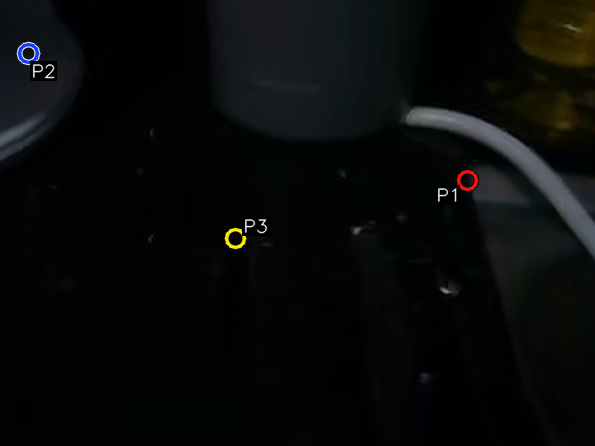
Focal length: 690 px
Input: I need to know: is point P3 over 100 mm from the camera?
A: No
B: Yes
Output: B
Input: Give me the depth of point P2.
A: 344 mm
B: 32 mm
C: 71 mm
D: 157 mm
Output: A
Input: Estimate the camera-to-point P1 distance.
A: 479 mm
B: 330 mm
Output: B
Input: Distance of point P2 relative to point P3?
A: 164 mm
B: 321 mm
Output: A
